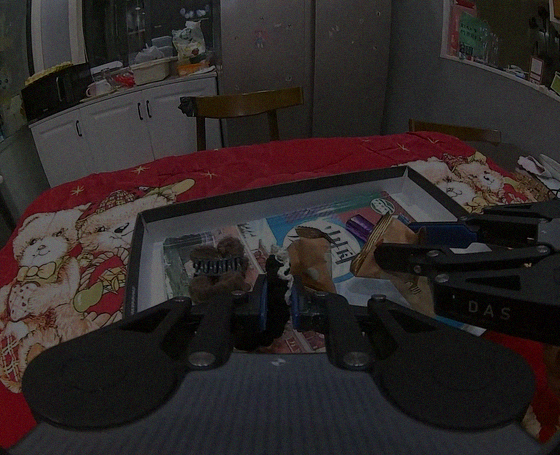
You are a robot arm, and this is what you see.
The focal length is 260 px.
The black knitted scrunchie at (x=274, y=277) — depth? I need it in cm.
14.0
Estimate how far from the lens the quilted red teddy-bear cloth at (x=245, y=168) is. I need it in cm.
37.8
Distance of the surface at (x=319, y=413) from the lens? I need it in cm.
4.1
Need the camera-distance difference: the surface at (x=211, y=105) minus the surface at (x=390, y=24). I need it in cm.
-16.7
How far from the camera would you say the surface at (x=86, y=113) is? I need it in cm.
118.1
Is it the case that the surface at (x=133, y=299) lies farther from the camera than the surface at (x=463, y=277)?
Yes
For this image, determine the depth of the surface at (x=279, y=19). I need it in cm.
94.5
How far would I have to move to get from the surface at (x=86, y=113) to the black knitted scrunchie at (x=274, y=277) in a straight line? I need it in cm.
171.9
